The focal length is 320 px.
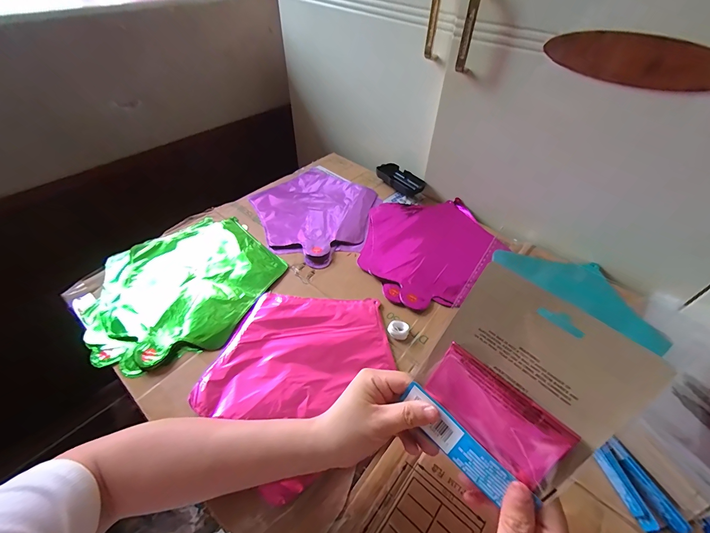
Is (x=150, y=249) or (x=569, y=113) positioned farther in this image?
(x=569, y=113)

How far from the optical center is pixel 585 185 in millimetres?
612

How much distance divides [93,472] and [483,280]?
0.36 m

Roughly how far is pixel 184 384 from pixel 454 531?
320 millimetres

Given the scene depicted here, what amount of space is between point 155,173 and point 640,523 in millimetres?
1049

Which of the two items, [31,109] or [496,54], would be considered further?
[31,109]

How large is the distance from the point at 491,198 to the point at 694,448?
18.68 inches

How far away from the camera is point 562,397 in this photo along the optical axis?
0.20 metres

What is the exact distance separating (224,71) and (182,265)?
25.86 inches

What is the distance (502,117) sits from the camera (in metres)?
0.61

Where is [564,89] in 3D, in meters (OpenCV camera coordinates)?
(0.376, -0.318, 0.573)

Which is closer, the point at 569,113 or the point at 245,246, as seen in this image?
the point at 245,246

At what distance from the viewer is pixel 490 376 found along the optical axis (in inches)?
8.85

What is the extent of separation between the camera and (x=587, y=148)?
601 mm

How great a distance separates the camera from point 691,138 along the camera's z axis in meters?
0.52

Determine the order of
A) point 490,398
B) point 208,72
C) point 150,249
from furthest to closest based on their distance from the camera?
point 208,72 → point 150,249 → point 490,398

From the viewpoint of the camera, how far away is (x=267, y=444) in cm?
27.6

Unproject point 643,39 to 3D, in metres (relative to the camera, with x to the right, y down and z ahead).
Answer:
(0.335, -0.263, 0.369)

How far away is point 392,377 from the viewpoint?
281 mm

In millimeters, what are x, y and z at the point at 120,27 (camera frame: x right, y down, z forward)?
(-465, -473, 632)

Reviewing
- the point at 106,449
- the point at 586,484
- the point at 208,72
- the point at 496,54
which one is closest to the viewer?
the point at 106,449

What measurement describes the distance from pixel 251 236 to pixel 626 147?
689mm

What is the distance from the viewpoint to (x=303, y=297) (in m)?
0.46
